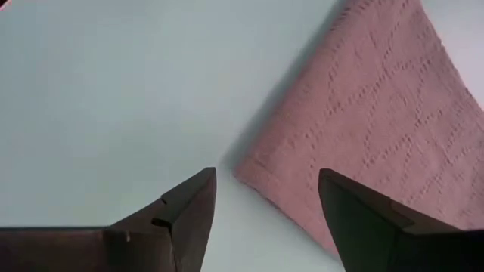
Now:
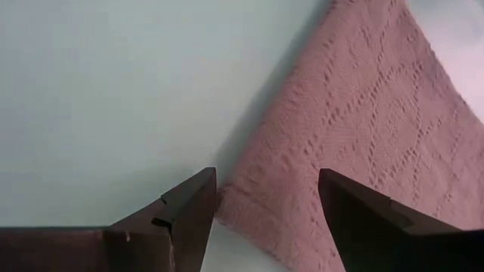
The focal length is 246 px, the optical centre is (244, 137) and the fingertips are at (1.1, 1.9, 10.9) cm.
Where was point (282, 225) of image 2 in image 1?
[284, 186]
